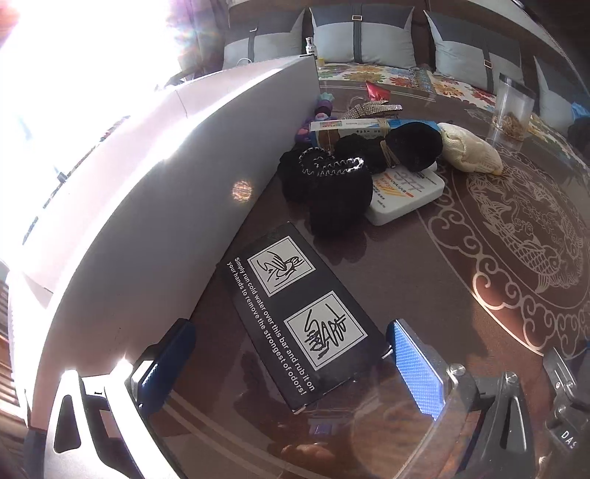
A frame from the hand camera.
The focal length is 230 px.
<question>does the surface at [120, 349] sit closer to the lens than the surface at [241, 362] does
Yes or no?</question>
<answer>Yes.</answer>
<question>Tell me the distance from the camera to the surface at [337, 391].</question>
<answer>11.6 centimetres.</answer>
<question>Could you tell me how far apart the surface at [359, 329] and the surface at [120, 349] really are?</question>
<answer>13.7 centimetres.</answer>
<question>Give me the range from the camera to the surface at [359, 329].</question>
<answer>10.3 centimetres.</answer>
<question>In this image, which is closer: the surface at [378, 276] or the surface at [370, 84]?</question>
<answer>The surface at [378, 276].</answer>
